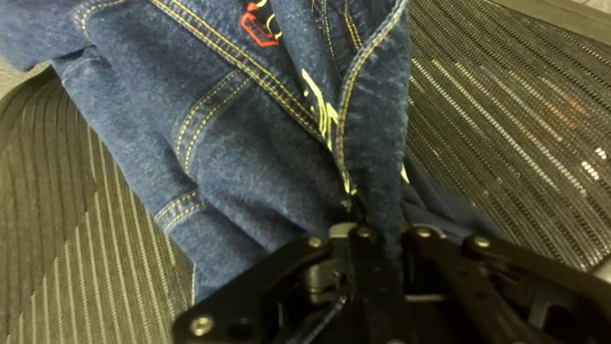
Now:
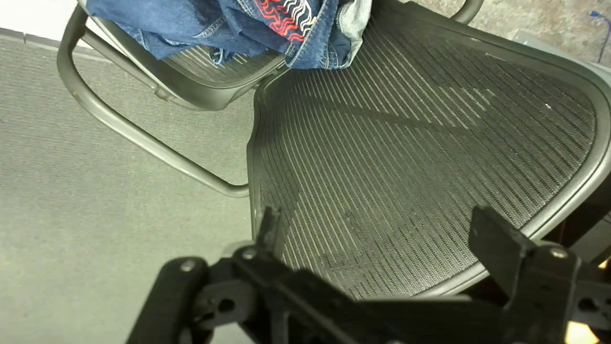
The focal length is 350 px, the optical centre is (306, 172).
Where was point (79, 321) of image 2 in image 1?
out of view
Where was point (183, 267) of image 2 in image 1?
on the gripper
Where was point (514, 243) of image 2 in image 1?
on the gripper
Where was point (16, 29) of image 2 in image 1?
out of view
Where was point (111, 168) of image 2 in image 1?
out of view
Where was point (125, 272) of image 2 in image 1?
out of view
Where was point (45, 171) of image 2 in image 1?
out of view
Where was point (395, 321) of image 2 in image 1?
on the gripper
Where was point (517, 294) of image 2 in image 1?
on the gripper
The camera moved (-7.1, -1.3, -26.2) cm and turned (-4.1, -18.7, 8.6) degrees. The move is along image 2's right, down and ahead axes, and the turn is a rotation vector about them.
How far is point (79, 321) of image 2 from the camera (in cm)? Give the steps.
Same point in image 1: out of view, so can't triangulate
Depth ≈ 200.4 cm
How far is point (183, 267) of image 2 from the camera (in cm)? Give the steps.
Same point in image 1: it moves with the camera, so can't triangulate
Depth ≈ 10.6 cm
